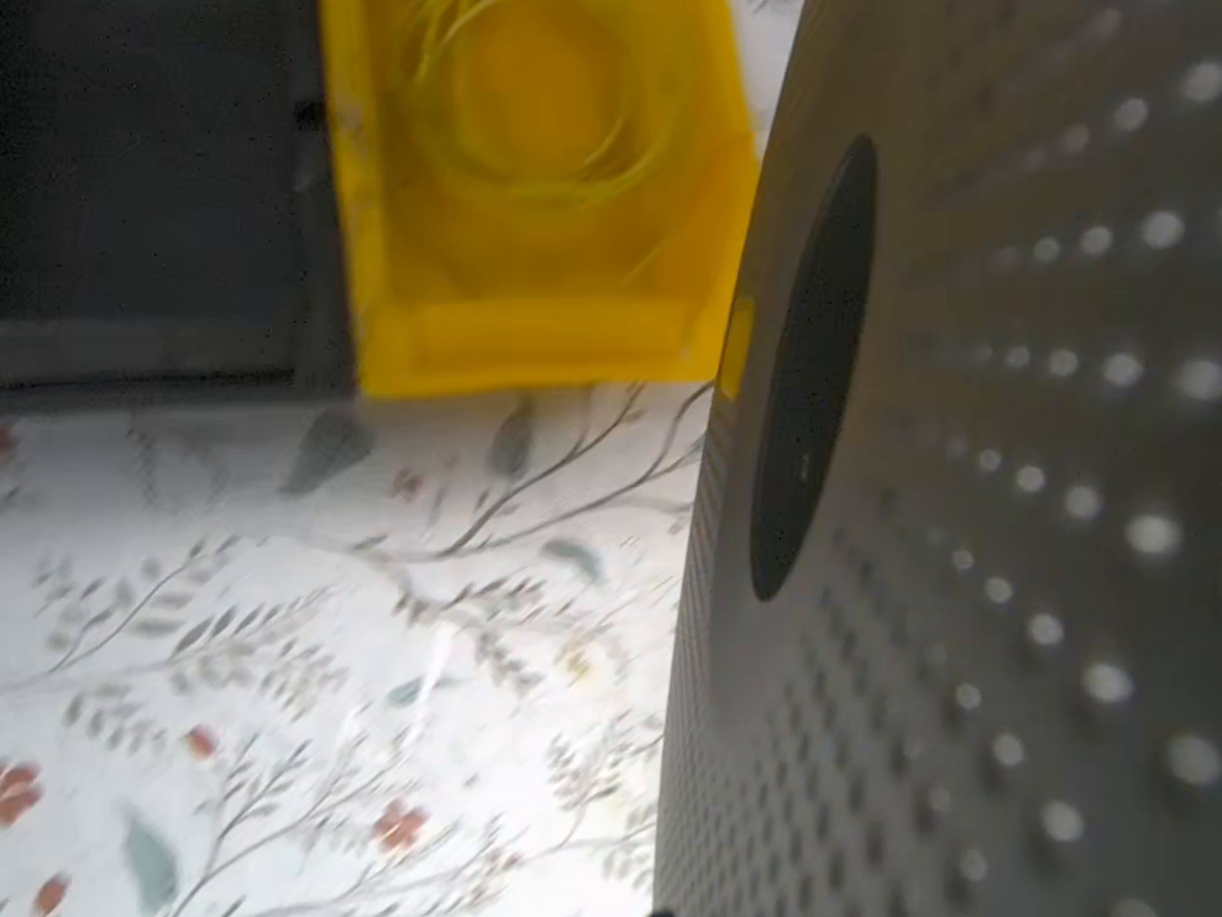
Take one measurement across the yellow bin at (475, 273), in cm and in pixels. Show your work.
Physical size ≈ 12.2 cm
Edges: (326, 73), (733, 37)
Size in pixels = √((733 - 326)² + (73 - 37)²) = 409 px
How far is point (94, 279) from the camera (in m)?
0.26
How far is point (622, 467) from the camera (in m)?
0.31
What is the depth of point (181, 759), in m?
0.25
